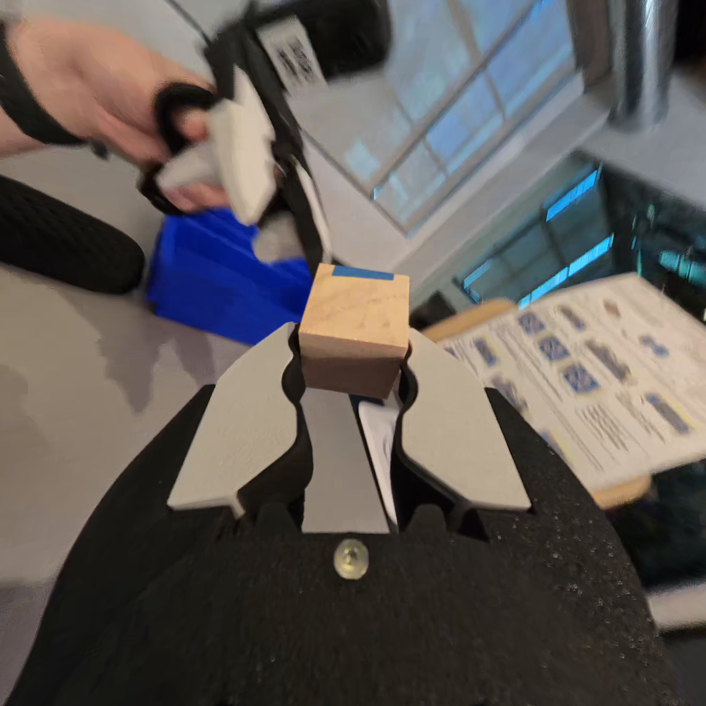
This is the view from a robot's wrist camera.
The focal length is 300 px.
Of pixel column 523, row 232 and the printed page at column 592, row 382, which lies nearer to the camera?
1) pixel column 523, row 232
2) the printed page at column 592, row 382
2) the printed page at column 592, row 382
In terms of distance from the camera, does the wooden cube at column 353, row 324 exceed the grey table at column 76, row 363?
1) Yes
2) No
2) No
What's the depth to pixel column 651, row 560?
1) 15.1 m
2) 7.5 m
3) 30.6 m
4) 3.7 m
4) 3.7 m
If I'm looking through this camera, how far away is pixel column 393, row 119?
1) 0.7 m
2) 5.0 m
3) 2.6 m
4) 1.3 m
3) 2.6 m
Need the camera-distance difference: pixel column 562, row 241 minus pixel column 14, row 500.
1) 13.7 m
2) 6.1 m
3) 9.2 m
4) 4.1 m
4) 4.1 m
